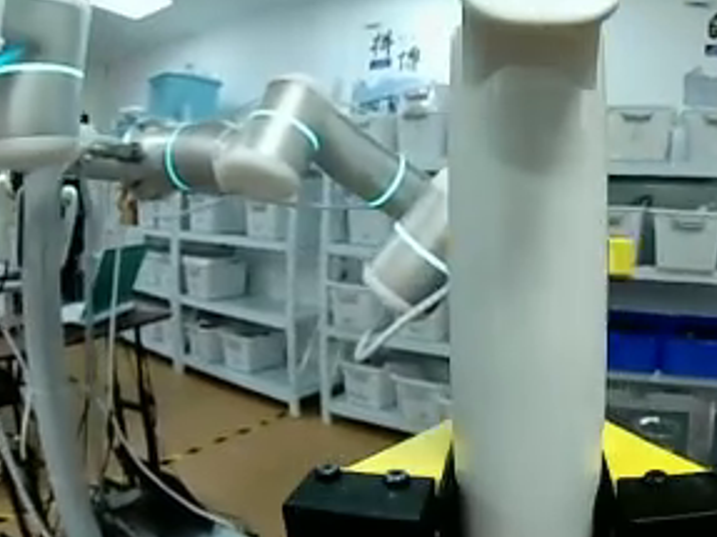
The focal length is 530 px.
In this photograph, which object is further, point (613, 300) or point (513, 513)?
point (613, 300)

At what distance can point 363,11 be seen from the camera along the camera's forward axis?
3.201m

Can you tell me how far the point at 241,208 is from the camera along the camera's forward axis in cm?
343.8

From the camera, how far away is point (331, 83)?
334.5 centimetres

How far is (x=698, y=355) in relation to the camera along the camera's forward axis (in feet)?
5.452

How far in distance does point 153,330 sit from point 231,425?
1.533 m

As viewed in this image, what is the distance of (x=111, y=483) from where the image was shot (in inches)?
74.06

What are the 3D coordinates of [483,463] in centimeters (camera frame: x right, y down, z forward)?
(1.7, 3.0, 7.5)

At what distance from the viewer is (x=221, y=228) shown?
3.344 meters

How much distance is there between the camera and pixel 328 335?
276.1cm

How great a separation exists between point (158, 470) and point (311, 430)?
1.615 m

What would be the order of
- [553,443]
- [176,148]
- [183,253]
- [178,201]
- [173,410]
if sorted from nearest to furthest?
[553,443] → [176,148] → [173,410] → [178,201] → [183,253]

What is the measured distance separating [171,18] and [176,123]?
3.729 meters

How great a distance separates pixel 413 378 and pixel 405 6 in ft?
7.260

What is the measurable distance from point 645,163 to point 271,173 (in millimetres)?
1647

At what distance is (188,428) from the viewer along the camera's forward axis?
265.1 centimetres

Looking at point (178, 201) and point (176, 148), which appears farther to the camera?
point (178, 201)

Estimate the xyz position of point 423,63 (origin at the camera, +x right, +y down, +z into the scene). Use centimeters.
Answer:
(33.9, -120.7, 295.1)

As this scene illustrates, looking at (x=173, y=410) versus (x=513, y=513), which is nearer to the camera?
(x=513, y=513)

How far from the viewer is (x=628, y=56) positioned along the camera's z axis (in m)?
2.263

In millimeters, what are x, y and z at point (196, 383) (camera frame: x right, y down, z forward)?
(-1130, 755, 3393)

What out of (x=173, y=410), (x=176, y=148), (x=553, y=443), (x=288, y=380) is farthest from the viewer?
(x=288, y=380)

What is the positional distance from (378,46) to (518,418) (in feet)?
11.045
